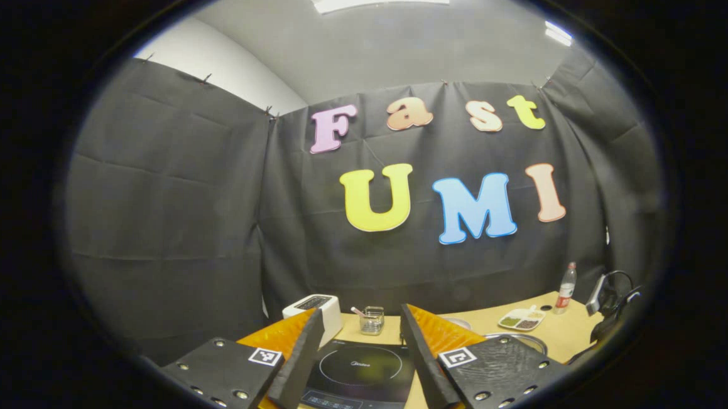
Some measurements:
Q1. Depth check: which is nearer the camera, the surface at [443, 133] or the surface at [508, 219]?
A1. surface at [508, 219]

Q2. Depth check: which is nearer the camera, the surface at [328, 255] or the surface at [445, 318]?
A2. surface at [445, 318]

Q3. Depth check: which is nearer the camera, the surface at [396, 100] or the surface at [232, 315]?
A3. surface at [232, 315]

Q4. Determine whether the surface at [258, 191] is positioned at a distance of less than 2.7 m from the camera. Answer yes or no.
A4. yes

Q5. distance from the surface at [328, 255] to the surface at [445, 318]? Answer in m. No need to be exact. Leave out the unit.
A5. 0.65

